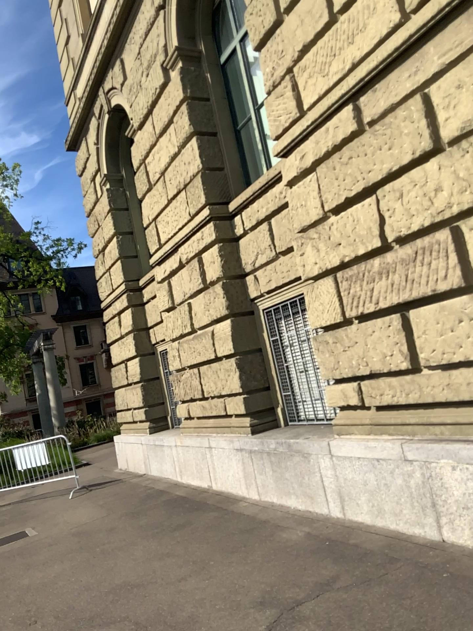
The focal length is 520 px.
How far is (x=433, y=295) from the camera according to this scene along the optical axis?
3.81 m

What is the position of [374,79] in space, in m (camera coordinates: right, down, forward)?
(1.14, -1.87, 4.26)

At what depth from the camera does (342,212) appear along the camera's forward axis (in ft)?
15.2

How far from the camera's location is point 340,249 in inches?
184

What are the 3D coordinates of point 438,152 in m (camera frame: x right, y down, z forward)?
(1.44, -1.10, 3.69)

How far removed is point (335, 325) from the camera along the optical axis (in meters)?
4.82

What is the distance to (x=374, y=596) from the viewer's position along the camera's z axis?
10.4 ft

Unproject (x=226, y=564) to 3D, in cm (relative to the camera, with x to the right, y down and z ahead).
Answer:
(-7, 211, 430)

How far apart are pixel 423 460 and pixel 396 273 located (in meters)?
1.43

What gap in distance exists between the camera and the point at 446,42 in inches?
140

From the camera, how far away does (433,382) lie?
392cm

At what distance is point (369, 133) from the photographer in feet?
14.0

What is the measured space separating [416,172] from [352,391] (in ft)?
6.44

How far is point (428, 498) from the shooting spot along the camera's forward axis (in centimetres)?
380

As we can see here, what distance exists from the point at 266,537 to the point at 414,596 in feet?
5.86
